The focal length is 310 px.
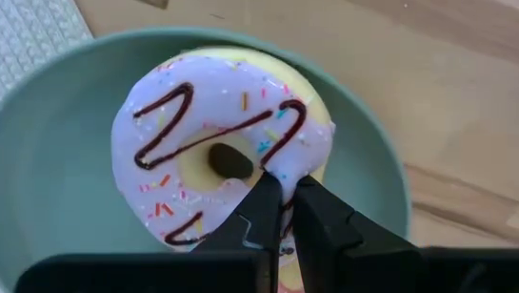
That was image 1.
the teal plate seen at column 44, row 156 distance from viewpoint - 13.6 centimetres
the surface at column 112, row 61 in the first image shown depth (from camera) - 11.6 centimetres
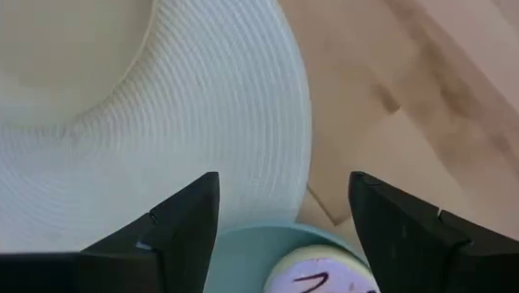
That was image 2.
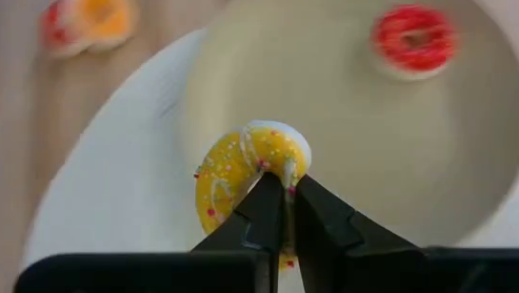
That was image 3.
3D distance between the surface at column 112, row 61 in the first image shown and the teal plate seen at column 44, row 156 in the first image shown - 5.7 centimetres
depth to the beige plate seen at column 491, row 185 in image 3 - 16.0 centimetres
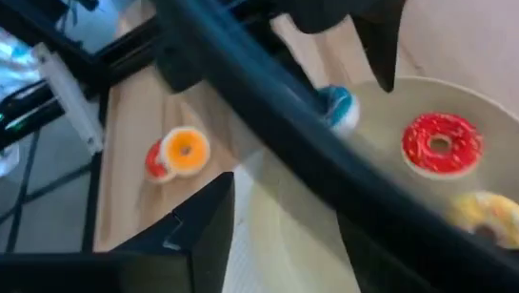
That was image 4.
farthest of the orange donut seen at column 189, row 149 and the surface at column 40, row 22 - the surface at column 40, row 22
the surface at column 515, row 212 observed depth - 17.6 centimetres
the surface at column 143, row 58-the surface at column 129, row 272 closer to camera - the surface at column 129, row 272
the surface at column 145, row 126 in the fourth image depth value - 39.6 centimetres
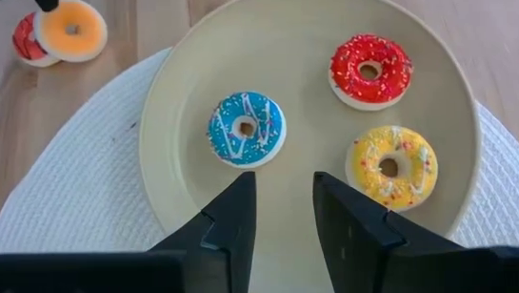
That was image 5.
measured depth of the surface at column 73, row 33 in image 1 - 11.7 centimetres
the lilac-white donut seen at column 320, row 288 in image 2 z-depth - 20.3 centimetres
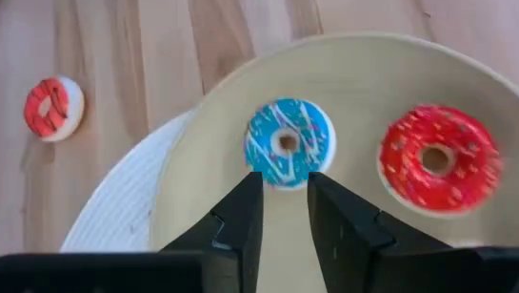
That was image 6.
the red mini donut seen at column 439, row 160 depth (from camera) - 13.6 centimetres
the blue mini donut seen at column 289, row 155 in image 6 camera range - 15.8 centimetres
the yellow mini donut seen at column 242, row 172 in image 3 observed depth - 10.4 centimetres
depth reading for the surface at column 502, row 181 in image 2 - 21.6 centimetres
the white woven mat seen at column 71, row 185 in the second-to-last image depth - 22.3 centimetres
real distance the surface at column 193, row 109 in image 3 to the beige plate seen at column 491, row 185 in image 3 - 17.4 centimetres
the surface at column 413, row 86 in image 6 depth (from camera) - 14.8 centimetres
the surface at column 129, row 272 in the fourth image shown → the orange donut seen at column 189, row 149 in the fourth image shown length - 28.3 centimetres
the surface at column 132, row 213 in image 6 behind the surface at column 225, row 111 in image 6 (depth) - 3.2 centimetres
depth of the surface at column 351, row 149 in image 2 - 22.3 centimetres
